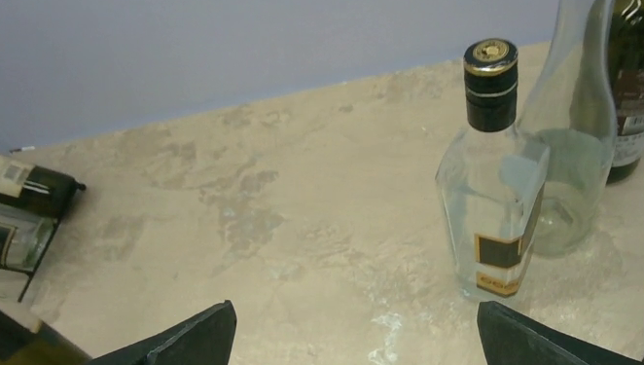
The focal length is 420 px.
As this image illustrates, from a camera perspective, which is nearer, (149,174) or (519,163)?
(519,163)

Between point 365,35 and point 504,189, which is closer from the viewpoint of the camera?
point 504,189

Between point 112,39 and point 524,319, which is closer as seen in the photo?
point 524,319

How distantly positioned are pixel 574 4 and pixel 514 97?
76mm

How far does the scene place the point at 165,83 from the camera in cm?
76.3

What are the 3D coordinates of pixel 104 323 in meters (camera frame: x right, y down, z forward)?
(-0.277, 0.181, 0.555)

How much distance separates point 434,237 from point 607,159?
0.664 feet

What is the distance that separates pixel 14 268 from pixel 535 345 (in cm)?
71.5

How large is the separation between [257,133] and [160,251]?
0.233 meters

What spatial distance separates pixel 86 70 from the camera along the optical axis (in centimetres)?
75.7

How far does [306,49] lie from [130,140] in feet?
1.207

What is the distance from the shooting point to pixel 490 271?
34.2 centimetres

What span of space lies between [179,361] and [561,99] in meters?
0.304

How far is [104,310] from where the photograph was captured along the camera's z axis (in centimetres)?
56.9

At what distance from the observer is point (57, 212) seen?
0.689 meters

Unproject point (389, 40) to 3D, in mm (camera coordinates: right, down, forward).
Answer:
(107, -221, 662)

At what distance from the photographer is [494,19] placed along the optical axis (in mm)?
620

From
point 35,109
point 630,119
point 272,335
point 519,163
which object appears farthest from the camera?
point 35,109

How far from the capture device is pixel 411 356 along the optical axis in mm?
403

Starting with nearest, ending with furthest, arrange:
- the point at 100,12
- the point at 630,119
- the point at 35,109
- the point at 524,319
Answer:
the point at 524,319
the point at 630,119
the point at 100,12
the point at 35,109

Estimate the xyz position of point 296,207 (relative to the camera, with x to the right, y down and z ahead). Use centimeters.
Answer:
(-3.3, 3.5, 57.3)

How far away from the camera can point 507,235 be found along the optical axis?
28.9 centimetres

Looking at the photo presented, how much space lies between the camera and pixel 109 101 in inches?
31.73
